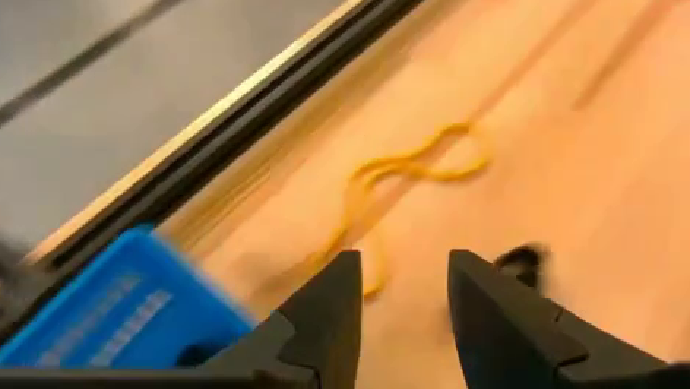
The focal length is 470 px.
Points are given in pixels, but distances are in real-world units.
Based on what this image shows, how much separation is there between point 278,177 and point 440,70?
12.7 cm

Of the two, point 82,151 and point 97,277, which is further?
point 82,151

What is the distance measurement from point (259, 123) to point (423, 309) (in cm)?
15.0

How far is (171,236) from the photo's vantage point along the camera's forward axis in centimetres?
27.7

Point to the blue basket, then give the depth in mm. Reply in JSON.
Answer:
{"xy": [117, 310], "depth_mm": 228}

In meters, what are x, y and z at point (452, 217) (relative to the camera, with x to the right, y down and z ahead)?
(0.060, 0.013, 0.262)

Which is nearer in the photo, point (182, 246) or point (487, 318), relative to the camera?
point (487, 318)

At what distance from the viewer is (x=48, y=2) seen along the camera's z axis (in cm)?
172.2

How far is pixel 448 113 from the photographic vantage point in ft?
0.964

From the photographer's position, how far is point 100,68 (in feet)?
5.057

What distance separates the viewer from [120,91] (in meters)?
1.485

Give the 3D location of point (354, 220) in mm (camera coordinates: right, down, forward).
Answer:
(6, 14, 268)

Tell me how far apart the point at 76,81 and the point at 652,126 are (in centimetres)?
165.2

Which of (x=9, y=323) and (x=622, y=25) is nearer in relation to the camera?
(x=9, y=323)

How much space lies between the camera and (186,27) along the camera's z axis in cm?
158.8

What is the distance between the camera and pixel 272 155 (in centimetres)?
29.4

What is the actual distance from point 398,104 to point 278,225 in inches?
4.25

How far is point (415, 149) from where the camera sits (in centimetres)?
28.4
